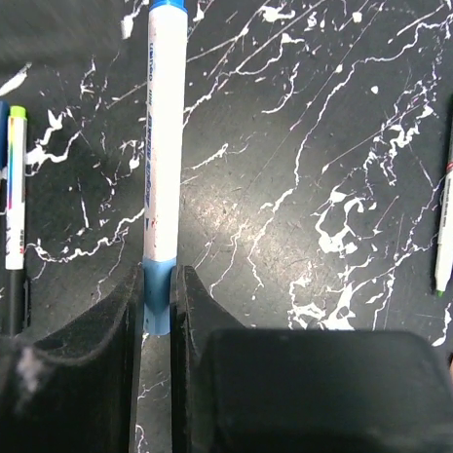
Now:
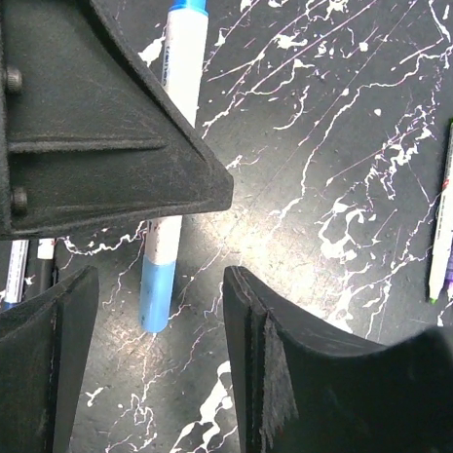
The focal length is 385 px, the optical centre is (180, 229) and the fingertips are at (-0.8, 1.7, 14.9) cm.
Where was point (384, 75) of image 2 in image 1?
[380, 48]
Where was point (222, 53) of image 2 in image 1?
[201, 29]
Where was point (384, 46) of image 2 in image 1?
[379, 15]
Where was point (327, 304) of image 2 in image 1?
[327, 302]
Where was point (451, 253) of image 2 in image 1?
out of view
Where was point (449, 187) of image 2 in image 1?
out of view
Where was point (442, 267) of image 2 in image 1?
[449, 256]
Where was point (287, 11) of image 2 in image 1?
out of view
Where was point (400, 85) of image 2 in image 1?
[398, 59]
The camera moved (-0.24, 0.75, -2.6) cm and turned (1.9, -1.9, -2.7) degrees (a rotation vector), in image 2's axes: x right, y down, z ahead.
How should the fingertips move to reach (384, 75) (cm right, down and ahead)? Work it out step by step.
Same point in image 1: (380, 48)
Lens distortion: small
Corrected for the turn = (380, 48) rotated by (-1.9, 1.9, 2.7) degrees = (402, 70)
Parallax in x = 402 - 384 = 18 px
Pixels from centre = 402 - 180 = 222 px
Depth = (focal length · move right - pixels from centre · move ahead) / parallax = (385 · (-0.24) - 222 · (-2.6)) / 18 = (-92.4 - (-577.2)) / 18 = 484.8 / 18 = 26.9 cm
Right of the camera ≈ 14.4 cm
Down from the camera ≈ -10.9 cm
From the fingertips = (right, down, depth) - fingertips = (14.4, -10.9, 26.9) - (-0.8, 1.7, 14.9) = (15.2, -12.6, 12.0) cm
Between the fingers? no
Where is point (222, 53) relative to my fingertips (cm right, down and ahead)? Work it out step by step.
Same point in image 1: (201, 29)
Lens distortion: small
Corrected for the turn = (201, 29) rotated by (-1.9, 1.9, 2.7) degrees = (222, 46)
Parallax in y = 46 - 53 = -7 px, too small to triangulate
Depth ≈ 27.4 cm
Right of the camera ≈ 3.0 cm
Down from the camera ≈ -12.7 cm
From the fingertips = (right, down, depth) - fingertips = (3.0, -12.7, 27.4) - (-0.8, 1.7, 14.9) = (3.8, -14.4, 12.5) cm
Between the fingers? no
